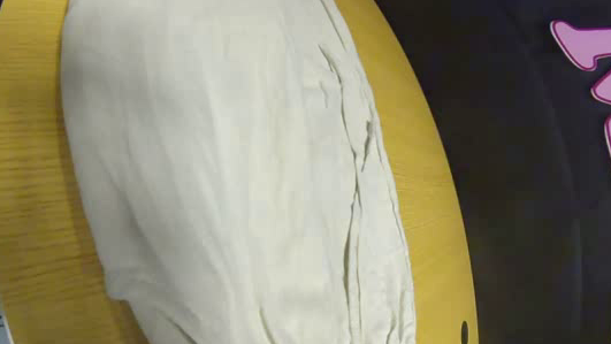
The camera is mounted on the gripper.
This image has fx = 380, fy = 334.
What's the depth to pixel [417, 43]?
around 29.9 in
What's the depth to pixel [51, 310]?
around 4.1 in
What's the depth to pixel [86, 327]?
around 4.4 in
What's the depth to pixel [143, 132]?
around 5.2 in
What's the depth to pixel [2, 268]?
around 3.7 in
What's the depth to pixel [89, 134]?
around 4.9 in
